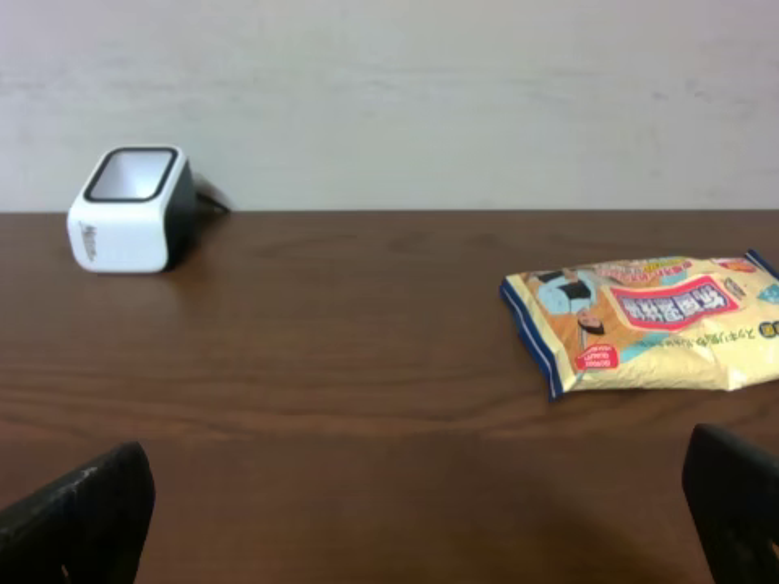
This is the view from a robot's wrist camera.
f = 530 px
the white barcode scanner L/R of the jaws:
Left
remaining stroke from fingertips to the yellow snack packet:
10 inches
the yellow snack packet lateral offset from jaws:
8 inches to the right
fingertip approach offset of the white barcode scanner:
15 inches
